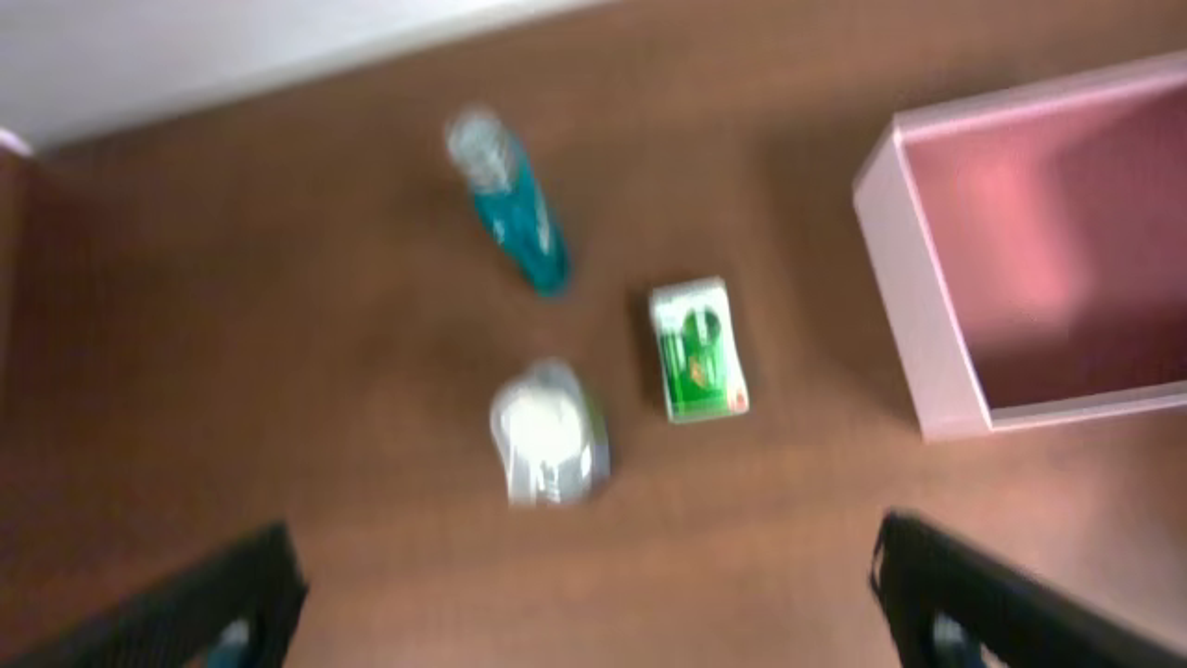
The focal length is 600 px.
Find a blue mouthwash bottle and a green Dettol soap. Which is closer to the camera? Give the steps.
Blue mouthwash bottle: at (488, 154), depth ≈ 32.8 cm
Green Dettol soap: at (707, 392), depth ≈ 42.2 cm
Depths: 32.8 < 42.2
Answer: blue mouthwash bottle
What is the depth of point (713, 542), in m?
0.424
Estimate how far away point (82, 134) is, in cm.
60.4
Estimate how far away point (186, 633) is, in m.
0.069
